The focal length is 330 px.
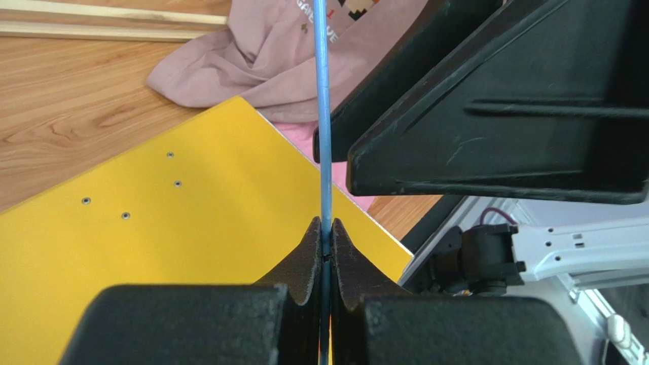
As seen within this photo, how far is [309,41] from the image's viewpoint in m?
0.49

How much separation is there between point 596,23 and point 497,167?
43 millimetres

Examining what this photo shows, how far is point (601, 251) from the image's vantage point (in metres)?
0.36

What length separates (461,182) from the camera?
0.09 metres

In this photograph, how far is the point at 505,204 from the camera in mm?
695

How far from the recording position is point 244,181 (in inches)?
13.56

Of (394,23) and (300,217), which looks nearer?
(300,217)

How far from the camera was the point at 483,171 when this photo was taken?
0.09 m

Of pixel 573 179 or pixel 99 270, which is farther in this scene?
pixel 99 270

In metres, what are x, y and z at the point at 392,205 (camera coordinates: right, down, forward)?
(0.106, 0.032, 0.552)

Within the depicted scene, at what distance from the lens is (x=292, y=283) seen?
0.261 ft

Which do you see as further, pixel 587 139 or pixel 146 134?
pixel 146 134

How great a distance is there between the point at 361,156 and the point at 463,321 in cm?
5.7

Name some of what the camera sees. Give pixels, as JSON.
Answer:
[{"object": "wire", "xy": [324, 114]}]

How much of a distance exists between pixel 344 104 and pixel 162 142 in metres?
0.28

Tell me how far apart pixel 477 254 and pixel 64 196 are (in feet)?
1.48

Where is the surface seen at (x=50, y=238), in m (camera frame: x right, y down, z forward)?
(-0.222, 0.042, 0.259)

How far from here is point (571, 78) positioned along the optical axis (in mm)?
88
